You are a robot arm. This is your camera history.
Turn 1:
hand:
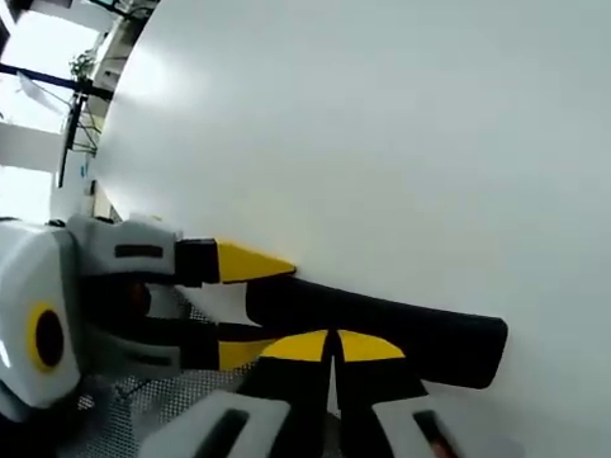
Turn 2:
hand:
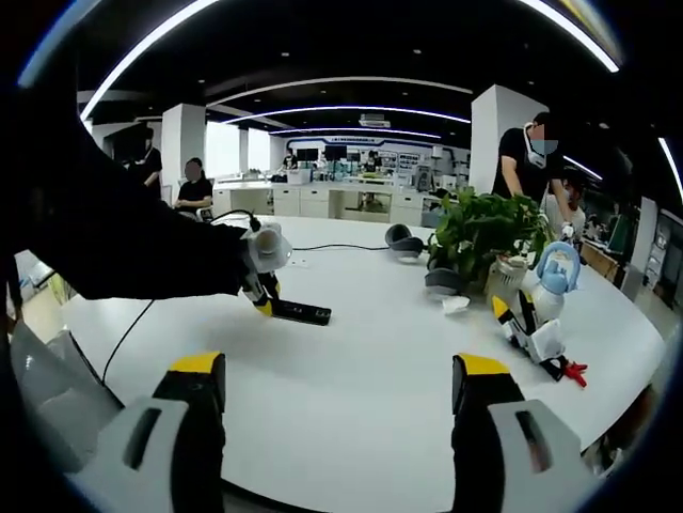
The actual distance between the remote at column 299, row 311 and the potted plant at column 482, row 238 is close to 18.5 inches.
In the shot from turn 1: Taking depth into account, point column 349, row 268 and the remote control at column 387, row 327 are 1.6 inches apart.
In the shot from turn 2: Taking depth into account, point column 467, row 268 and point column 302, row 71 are 114.6 inches apart.
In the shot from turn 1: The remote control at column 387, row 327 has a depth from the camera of 4.7 inches.
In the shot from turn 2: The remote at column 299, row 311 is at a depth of 17.6 inches.
